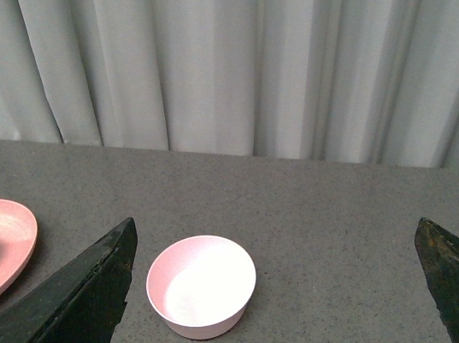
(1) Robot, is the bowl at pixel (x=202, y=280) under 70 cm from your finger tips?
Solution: yes
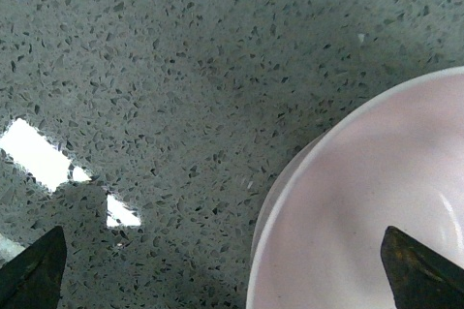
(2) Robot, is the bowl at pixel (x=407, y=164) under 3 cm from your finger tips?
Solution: no
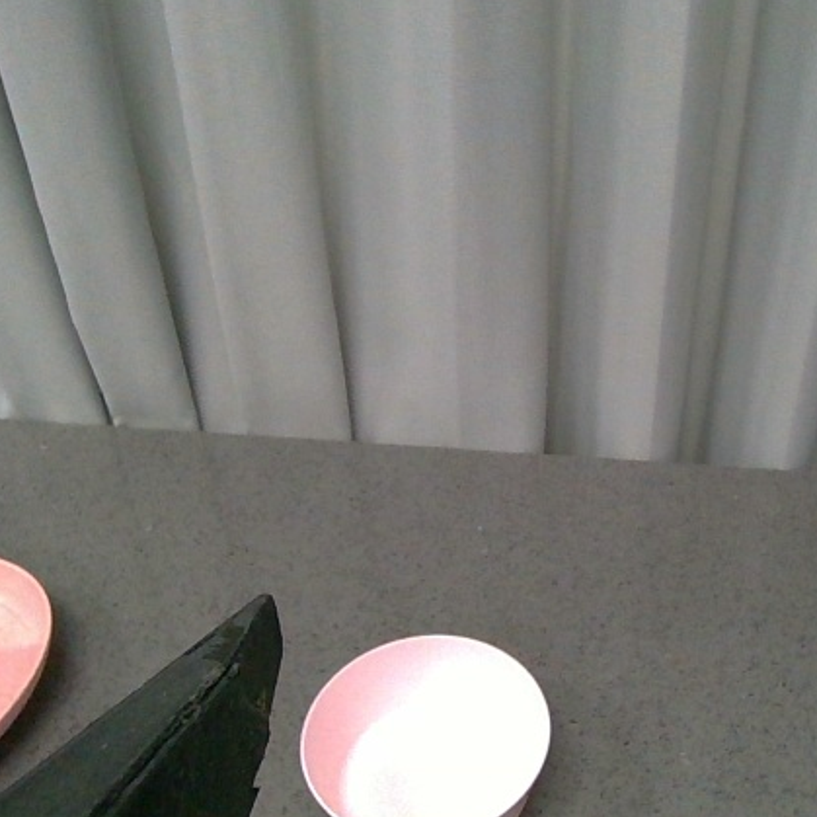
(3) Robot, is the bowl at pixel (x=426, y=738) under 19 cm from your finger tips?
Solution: no
